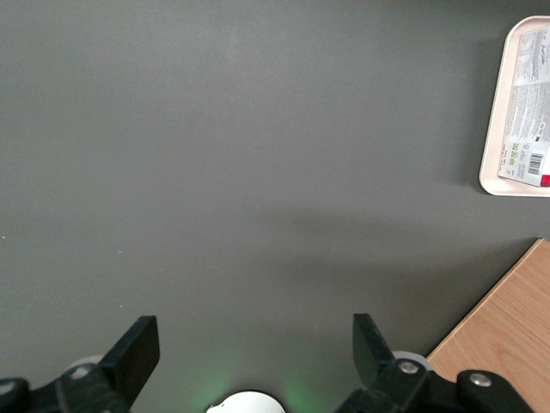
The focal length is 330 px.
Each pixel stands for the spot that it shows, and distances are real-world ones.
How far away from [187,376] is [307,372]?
0.24 m

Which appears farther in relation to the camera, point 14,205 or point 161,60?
point 14,205

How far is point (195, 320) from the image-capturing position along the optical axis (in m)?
0.64

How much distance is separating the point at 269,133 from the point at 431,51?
277 millimetres

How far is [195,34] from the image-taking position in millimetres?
507

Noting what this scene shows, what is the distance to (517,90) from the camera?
1.665ft

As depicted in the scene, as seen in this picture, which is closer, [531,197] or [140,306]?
[531,197]

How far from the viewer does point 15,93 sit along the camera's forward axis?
537 mm

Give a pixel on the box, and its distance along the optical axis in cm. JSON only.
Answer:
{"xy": [528, 113], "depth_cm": 49.2}

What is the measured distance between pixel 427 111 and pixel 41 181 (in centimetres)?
65.8

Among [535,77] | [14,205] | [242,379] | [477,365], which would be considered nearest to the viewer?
[535,77]

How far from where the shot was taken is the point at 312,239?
590 mm

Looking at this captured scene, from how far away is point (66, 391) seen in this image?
3.76 inches

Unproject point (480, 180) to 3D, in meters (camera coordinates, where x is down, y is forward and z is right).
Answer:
(-0.051, 0.548, 0.336)

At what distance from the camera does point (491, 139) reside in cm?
53.6

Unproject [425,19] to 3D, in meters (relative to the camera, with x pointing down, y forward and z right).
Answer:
(-0.285, 0.493, 0.221)

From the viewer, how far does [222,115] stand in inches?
21.16

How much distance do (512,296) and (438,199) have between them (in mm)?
202
